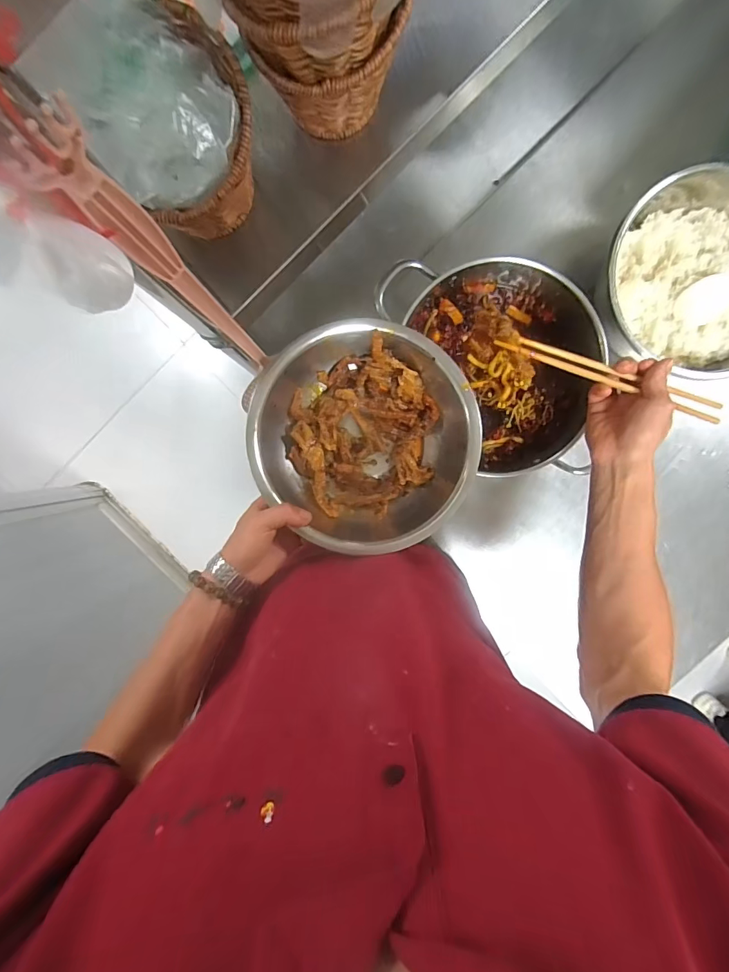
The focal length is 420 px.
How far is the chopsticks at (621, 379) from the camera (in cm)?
47.2
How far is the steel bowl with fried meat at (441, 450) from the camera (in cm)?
50.8
